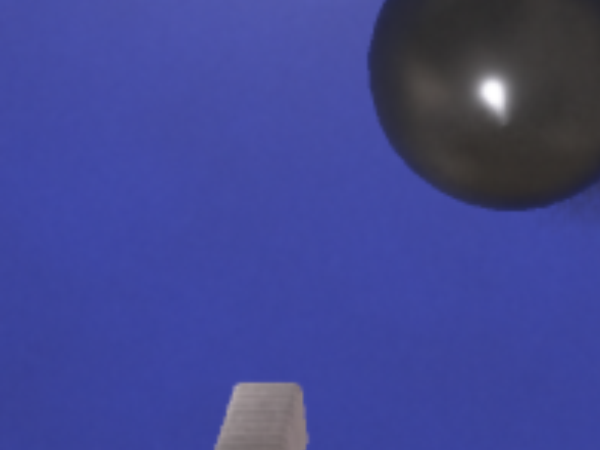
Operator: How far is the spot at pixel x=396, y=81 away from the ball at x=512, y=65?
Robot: 1.1 inches
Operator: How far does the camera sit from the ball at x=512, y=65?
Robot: 10.2 inches
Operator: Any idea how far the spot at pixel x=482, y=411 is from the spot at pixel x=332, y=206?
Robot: 3.2 inches
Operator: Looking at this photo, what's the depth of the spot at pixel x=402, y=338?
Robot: 14.8 inches
